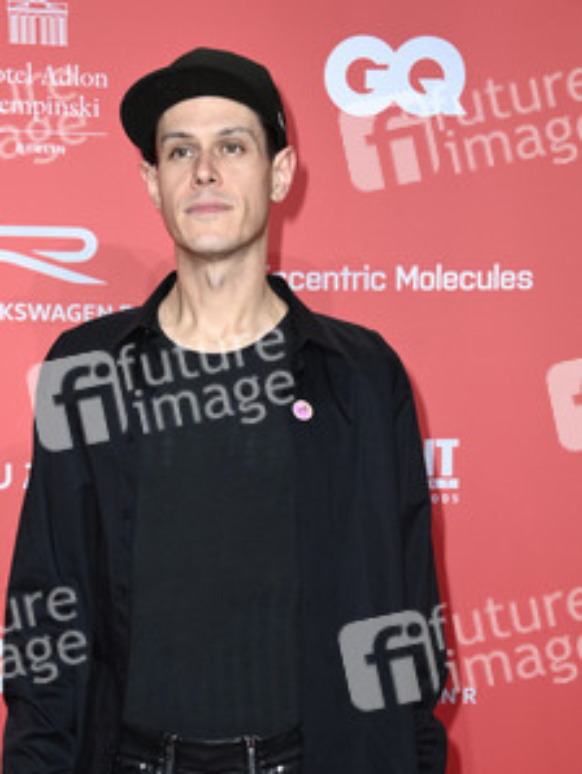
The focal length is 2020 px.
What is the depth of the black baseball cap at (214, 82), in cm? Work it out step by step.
Edge pixels: (119, 108), (285, 109)
Physical size ≈ 20.4 cm
Apparent size = √((285 - 119)² + (109 - 108)²) = 166 px
Distance = focal length · physical size / apparent size = 2020 · 20.4 / 166 = 248.2 cm
